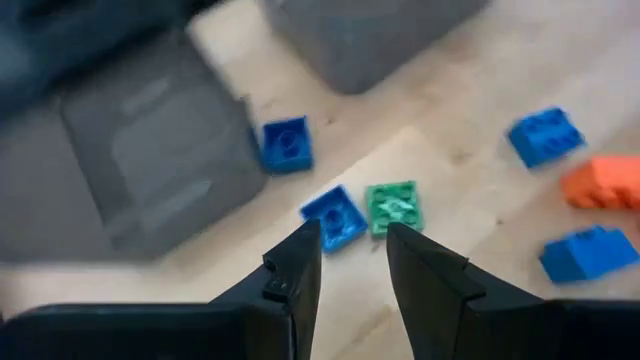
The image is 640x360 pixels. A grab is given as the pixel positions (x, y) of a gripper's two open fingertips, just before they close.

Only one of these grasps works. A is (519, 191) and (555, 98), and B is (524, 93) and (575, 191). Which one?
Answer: A

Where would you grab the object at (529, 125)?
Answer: [[498, 162], [578, 122]]

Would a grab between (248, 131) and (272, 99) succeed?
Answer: No

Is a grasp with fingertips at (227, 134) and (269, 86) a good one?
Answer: No

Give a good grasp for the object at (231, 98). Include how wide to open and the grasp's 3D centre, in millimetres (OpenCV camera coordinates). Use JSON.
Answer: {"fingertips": [[215, 114], [247, 83]], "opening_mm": 37, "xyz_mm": [-74, -69, 264]}

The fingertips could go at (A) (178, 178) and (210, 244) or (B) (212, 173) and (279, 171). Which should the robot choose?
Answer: A

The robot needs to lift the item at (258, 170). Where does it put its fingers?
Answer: [[198, 160], [253, 221]]

